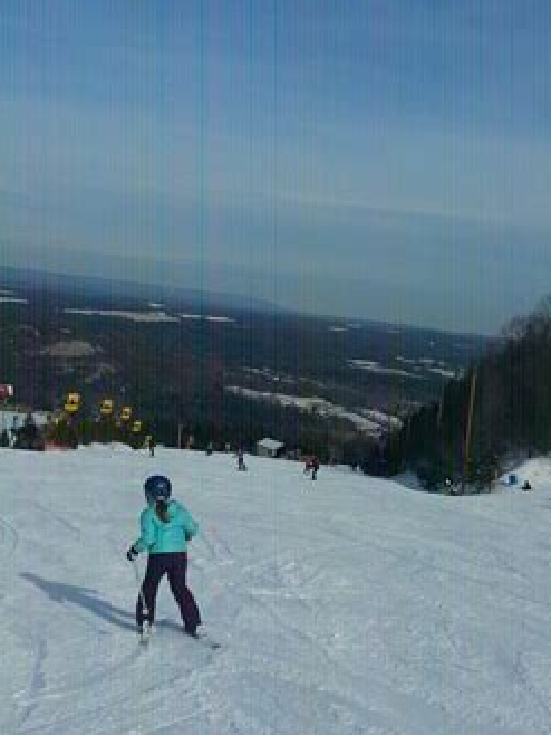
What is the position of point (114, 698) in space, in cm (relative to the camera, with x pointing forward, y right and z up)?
(785, -111, -230)

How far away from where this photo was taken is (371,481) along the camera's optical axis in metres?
36.6

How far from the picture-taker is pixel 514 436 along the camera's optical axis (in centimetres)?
5188

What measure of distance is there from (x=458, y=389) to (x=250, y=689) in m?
50.6

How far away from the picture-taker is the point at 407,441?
60156mm

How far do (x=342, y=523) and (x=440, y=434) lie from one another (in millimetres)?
34866

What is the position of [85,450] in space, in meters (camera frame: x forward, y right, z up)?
(41.05, -6.82, -3.00)

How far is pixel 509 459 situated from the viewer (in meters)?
49.6

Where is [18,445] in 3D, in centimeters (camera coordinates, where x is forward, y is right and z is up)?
(4123, -925, -284)

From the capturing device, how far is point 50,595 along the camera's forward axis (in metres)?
11.5

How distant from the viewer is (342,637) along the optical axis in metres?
10.3

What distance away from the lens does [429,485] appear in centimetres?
4280

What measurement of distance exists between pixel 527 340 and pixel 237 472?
121 feet

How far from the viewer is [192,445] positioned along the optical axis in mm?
60559

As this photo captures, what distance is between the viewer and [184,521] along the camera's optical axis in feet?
31.4
